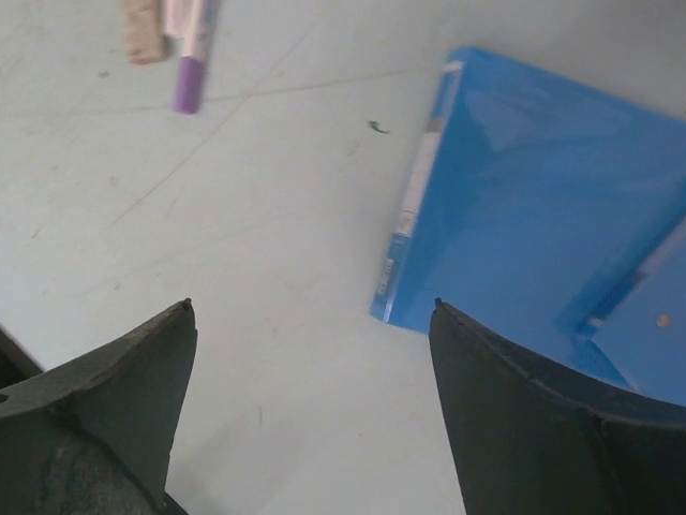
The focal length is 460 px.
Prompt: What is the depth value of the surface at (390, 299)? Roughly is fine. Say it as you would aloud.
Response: Two hundred sixty-five millimetres.

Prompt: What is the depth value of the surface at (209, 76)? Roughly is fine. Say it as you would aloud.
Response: Two hundred sixty-six millimetres.

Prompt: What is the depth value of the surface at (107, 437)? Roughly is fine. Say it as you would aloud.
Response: Eighty-two millimetres.

